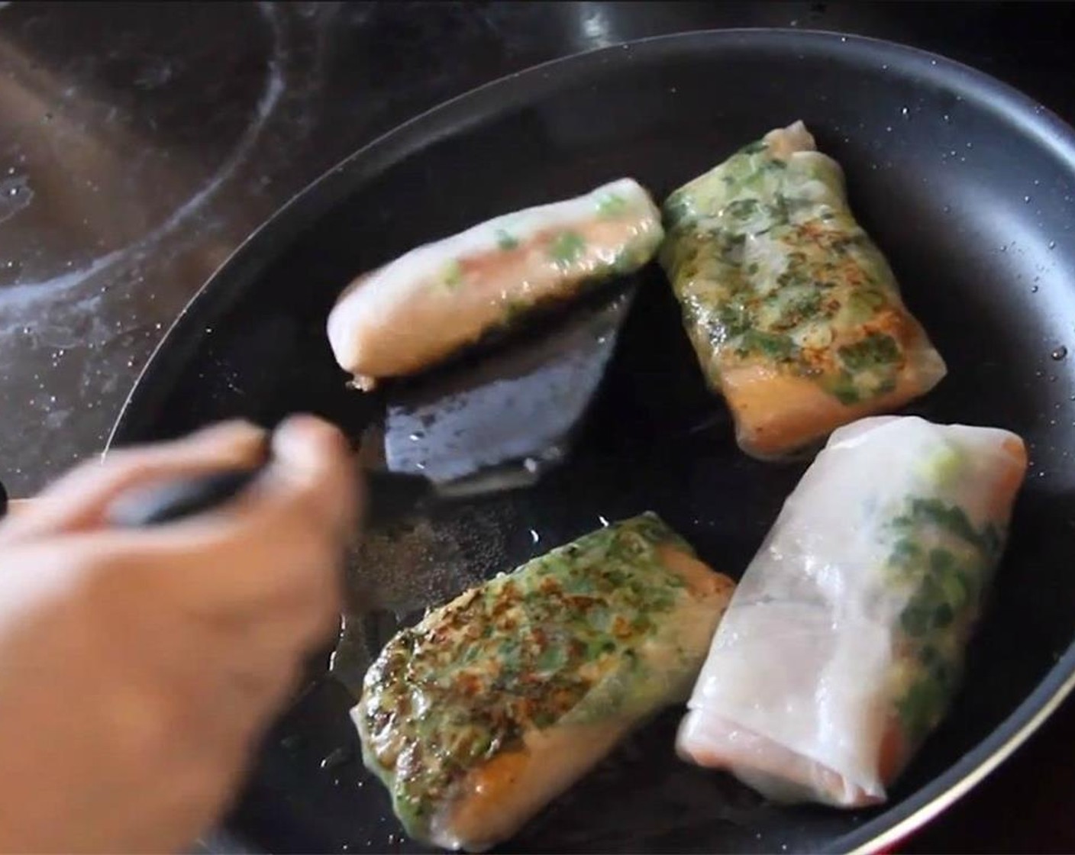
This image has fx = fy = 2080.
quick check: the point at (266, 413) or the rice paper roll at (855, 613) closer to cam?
The rice paper roll at (855, 613), I think.
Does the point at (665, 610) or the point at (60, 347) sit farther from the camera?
The point at (60, 347) is further away.
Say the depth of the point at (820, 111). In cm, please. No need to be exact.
Somewhere near 63 centimetres.
